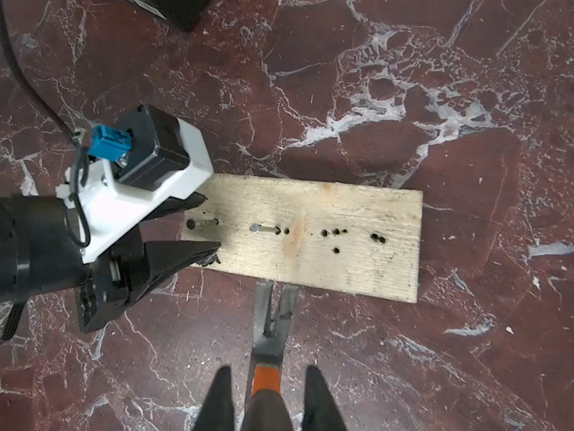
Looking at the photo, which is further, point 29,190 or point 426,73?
point 29,190

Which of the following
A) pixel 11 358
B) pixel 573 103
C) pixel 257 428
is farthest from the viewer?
pixel 11 358

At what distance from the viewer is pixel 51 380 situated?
0.398m

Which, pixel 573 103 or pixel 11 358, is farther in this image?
pixel 11 358

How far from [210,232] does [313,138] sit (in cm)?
12.7

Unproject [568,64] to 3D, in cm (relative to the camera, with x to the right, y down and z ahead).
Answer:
(23.1, -11.8, 30.5)

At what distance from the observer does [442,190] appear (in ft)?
1.056

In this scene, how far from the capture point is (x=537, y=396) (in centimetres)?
30.1

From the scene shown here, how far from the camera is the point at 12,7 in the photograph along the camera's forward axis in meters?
0.451

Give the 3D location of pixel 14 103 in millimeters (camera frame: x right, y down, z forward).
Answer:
(-349, -134, 438)

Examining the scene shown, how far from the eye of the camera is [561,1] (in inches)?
12.12

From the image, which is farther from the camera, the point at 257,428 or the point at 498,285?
the point at 498,285

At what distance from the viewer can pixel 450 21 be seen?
0.327m

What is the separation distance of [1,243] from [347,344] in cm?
26.4

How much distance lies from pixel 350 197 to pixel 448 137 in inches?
4.13

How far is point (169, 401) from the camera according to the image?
36.6cm

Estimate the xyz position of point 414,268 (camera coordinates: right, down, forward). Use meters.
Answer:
(0.094, 0.035, 0.286)

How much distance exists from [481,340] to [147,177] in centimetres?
28.1

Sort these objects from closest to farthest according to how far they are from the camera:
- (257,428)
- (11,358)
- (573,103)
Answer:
(257,428), (573,103), (11,358)

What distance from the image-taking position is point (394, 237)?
29.1 cm

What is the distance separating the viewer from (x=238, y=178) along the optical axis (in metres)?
0.322

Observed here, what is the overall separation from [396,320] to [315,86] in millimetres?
211

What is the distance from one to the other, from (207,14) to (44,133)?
9.45 inches
